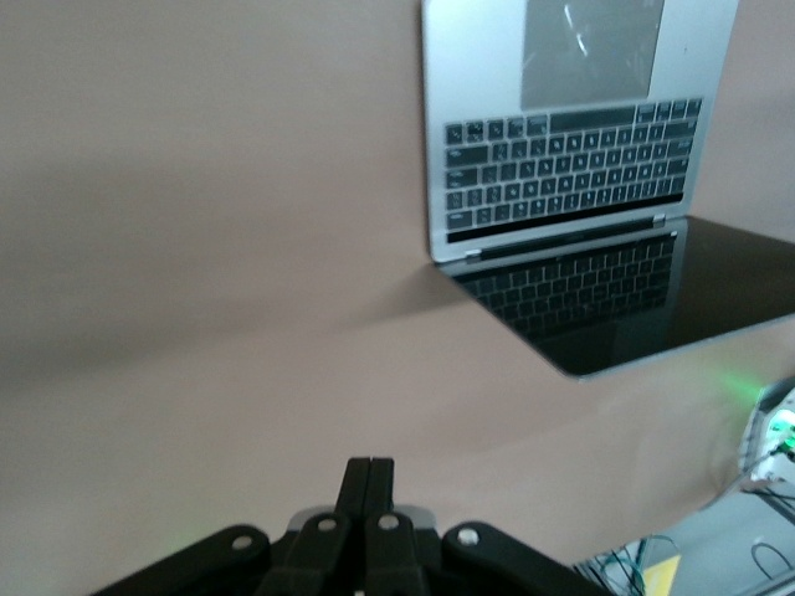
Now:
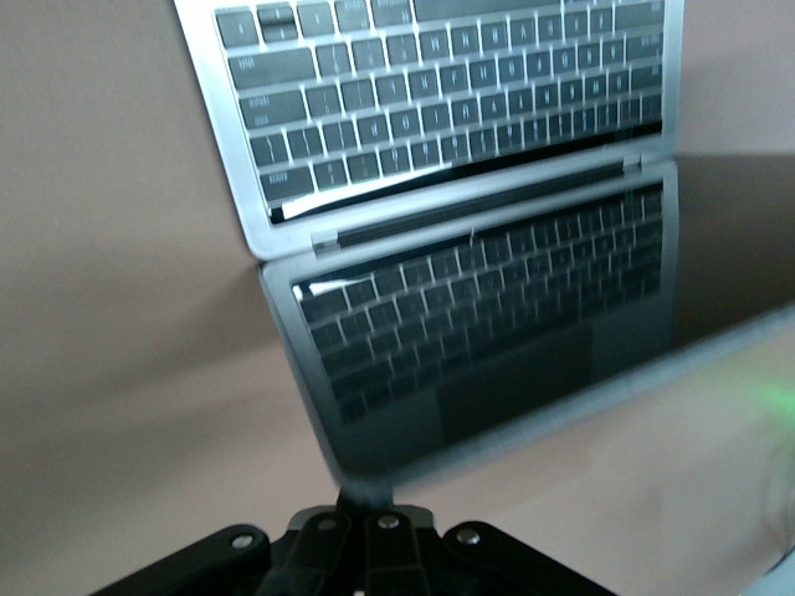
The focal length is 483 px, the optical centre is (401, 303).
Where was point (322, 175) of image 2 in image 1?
[479, 216]
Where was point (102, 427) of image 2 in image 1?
[330, 350]
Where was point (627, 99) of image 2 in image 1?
[663, 179]
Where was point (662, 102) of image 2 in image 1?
[685, 182]
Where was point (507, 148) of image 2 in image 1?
[585, 206]
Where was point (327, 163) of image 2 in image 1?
[483, 209]
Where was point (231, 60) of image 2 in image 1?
[447, 150]
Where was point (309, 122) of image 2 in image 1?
[479, 186]
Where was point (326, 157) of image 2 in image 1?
[483, 206]
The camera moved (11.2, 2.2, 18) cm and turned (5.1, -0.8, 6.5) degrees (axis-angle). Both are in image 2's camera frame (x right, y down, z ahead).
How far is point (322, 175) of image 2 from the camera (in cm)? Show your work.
Match in image 1: (479, 216)
Lens distortion: small
With the camera's turn undone = (479, 216) rotated by (-5.1, 0.8, -6.5) degrees = (477, 251)
Parallax in x = 477 - 322 = 155 px
Pixels from centre = 477 - 401 = 76 px
Depth = (focal length × move right - pixels from centre × move ahead) / parallax = (483 × 11.2 - 76 × 18) / 155 = (5409.6 - 1368) / 155 = 4041.6 / 155 = 26.1 cm
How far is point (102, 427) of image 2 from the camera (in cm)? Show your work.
Match in image 1: (330, 350)
Lens distortion: small
With the camera's turn undone = (330, 350) rotated by (-5.1, 0.8, -6.5) degrees = (344, 401)
Parallax in x = 344 - 102 = 242 px
Pixels from centre = 344 - 401 = -57 px
Depth = (focal length × move right - pixels from centre × move ahead) / parallax = (483 × 11.2 - (-57) × 18) / 242 = (5409.6 - (-1026)) / 242 = 6435.6 / 242 = 26.6 cm
